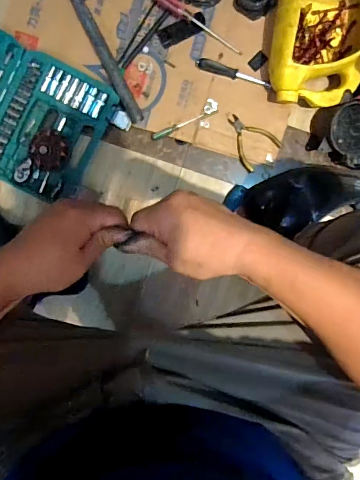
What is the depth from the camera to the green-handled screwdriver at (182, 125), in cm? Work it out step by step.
Edge pixels: (151, 139), (218, 110)
True span across the line of sight ≈ 14.3 cm
Span in pixels = √((218 − 151)² + (139 − 110)²) = 73 px
Focal length ≈ 390 px
Depth = focal length × true span / span in pixels = 390 × 14.3 / 73 = 76.4 cm
